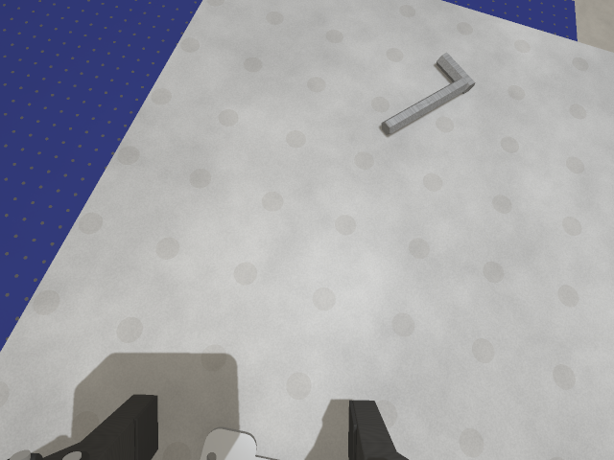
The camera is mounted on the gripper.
Question: How far does the camera sit from the hex key at [435, 100]?
A. 2.4 centimeters B. 19.6 centimeters C. 4.8 centimeters D. 9.7 centimeters
Answer: B

Question: The gripper should point straight at the hex key at [435, 100]. How far must it move in each in-plane direction?
A. 9.5 centimeters left, 15.0 centimeters down B. 9.5 centimeters right, 15.0 centimeters down C. 9.5 centimeters right, 15.0 centimeters up D. 9.5 centimeters left, 15.0 centimeters up
Answer: C

Question: What translation, sideways and vertical only, points the jaws at point [89, 358]?
A. 7.5 centimeters left, 1.9 centimeters up B. 7.5 centimeters right, 1.9 centimeters up
Answer: A

Question: What's the approach distance from the fingertips to point [257, 49]?
A. 8.6 centimeters B. 3.9 centimeters
Answer: A

Question: Are the gripper fingertips closer than 7 centimeters to point [599, 457]?
A. Yes B. No
Answer: B

Question: Robot, how far up or down in your own frame do you need to shift to line up with point [257, 49]?
A. 18.5 centimeters up B. 18.5 centimeters down
Answer: A

Question: Is point [89, 358] beyond where the jaws end up after a 3 centimeters advance along their pointing direction?
A. Yes B. No
Answer: B

